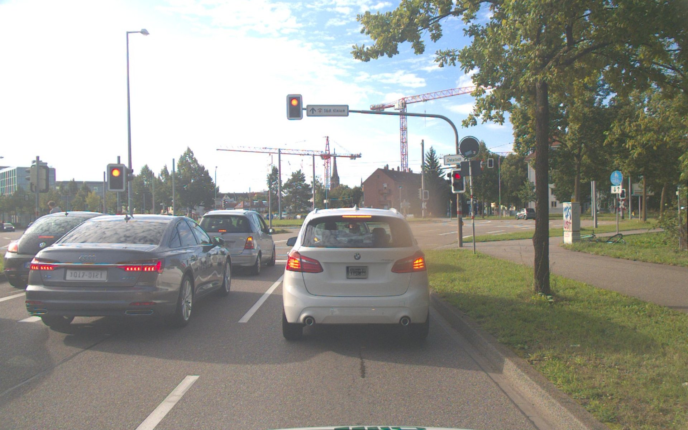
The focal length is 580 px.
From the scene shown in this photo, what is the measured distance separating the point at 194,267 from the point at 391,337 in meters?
2.92

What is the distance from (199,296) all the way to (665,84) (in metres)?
8.10

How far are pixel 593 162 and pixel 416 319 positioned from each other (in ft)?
101

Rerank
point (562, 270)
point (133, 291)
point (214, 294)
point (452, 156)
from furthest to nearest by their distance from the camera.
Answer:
point (452, 156) → point (562, 270) → point (214, 294) → point (133, 291)

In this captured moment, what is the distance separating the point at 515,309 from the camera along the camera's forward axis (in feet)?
26.1

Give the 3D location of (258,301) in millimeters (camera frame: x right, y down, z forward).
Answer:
(-1587, 1498, 10055)

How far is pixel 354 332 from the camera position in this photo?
274 inches

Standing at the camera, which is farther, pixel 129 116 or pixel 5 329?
pixel 129 116

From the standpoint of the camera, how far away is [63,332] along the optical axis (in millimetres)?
6937

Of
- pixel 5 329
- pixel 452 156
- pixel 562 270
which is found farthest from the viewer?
pixel 452 156

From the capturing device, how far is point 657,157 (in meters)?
38.4

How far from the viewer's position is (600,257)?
16.0 metres

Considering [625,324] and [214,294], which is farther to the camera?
[214,294]

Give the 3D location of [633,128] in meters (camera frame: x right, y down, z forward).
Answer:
(6.07, -1.69, 12.38)

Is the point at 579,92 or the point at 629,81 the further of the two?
the point at 579,92

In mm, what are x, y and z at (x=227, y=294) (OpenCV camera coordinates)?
(-2232, 1433, 10530)

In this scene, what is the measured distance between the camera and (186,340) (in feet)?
22.8

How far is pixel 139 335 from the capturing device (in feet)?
23.0

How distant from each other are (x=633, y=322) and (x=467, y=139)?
1138cm

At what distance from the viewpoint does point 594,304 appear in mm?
8247

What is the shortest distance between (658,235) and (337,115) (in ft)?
46.4

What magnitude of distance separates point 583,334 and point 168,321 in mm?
5103

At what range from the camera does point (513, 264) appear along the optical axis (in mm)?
14078
